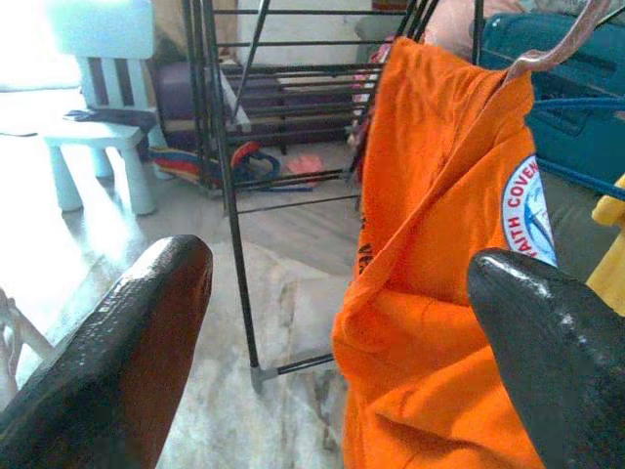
<question>What's the spatial distance between pixel (204, 305) and pixel (374, 392)? Measure in cm. Just the number.</question>
<answer>24.9</answer>
<question>What's the spatial distance between pixel (400, 115) and pixel (88, 293)? Measure in cm. Just the number.</question>
<answer>101.9</answer>
<question>What's the spatial distance between pixel (573, 297) and pixel (302, 449)? Measure in cm. Just the number.</question>
<answer>82.8</answer>
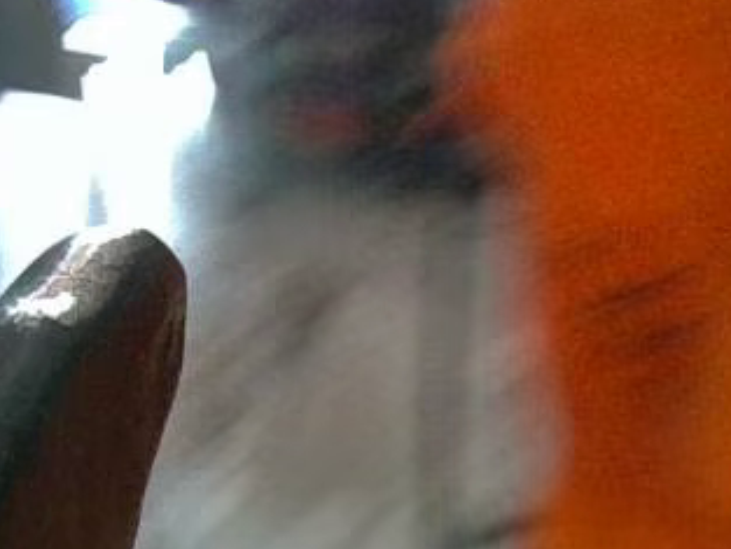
<question>What's the spatial distance between pixel (8, 428) and pixel (96, 344)? Measure in cm. Just the number.</question>
<answer>1.2</answer>
<question>What's the spatial distance between pixel (87, 358) and pixel (129, 339)? Measure in cm. Just the number.</question>
<answer>1.0</answer>
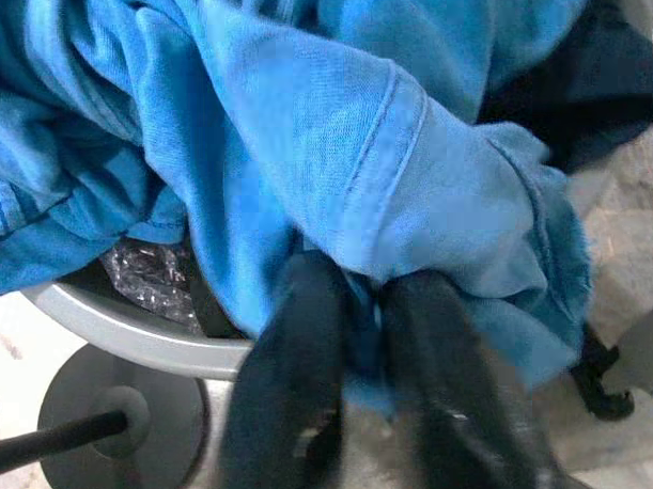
<question>What's the spatial distance between pixel (453, 131) and pixel (283, 258)? Measure in cm. Just the number.</question>
<answer>4.8</answer>
<question>What's the spatial distance between pixel (290, 175) and pixel (29, 189)? Measure in cm. Just the number.</question>
<answer>13.3</answer>
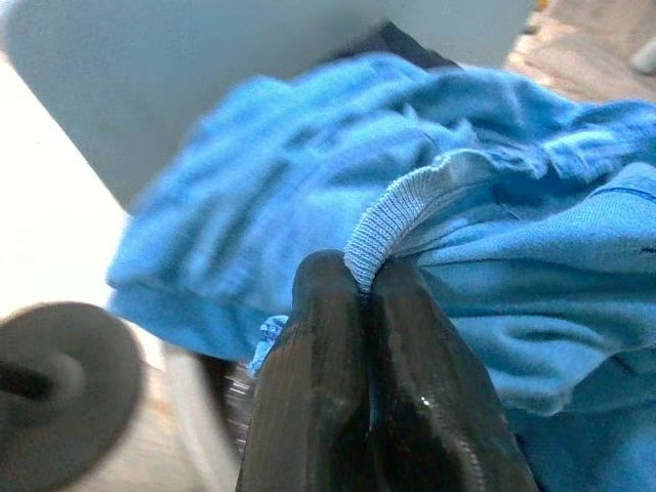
<question>What's the spatial distance between pixel (460, 193) and pixel (114, 298)? Measure in cm. Just the number.</question>
<answer>14.0</answer>
<question>What's the spatial distance between pixel (364, 122) and pixel (585, 112)? Measure in cm. Just the number.</question>
<answer>9.3</answer>
